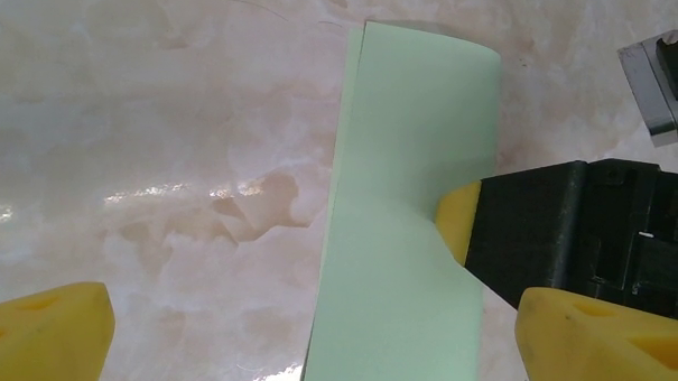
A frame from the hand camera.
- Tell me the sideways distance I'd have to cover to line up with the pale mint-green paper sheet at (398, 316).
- Right 4.2 cm
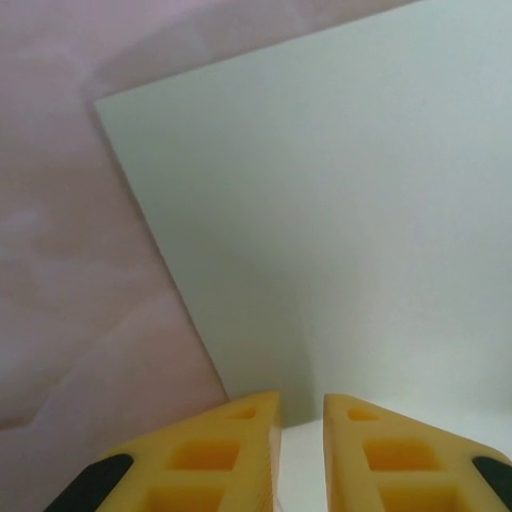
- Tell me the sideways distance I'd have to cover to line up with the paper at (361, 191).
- Right 1.3 cm
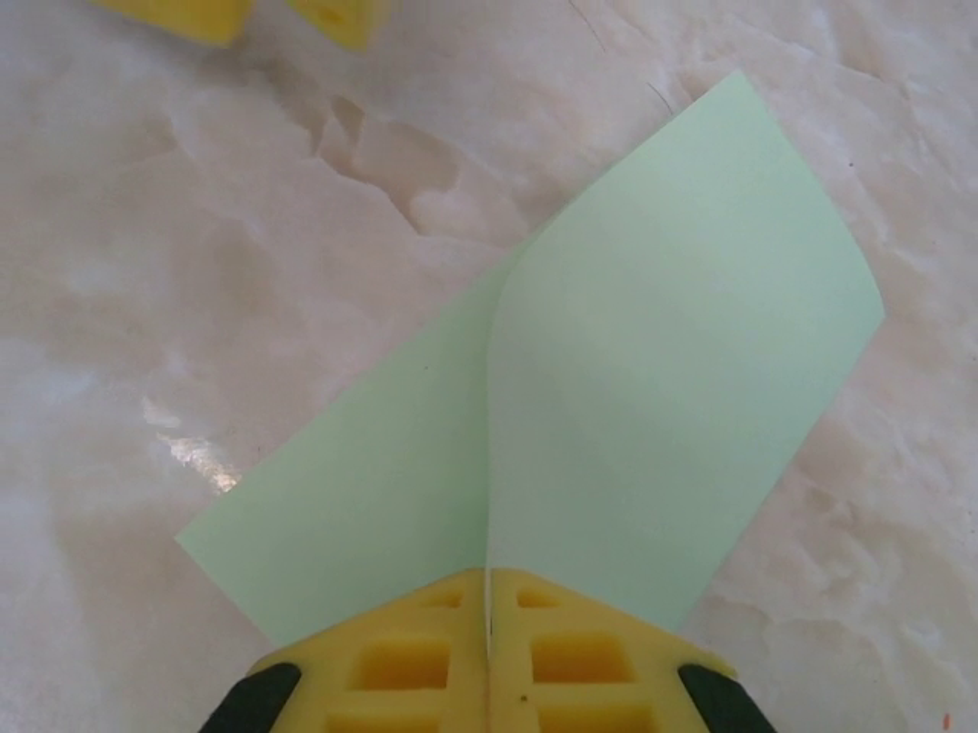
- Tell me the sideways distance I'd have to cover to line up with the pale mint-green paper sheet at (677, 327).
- Right 5.4 cm
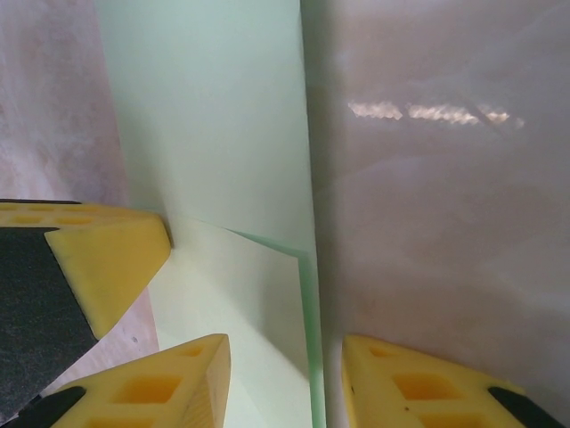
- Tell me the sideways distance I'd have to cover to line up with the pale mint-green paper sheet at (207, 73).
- Left 2.2 cm
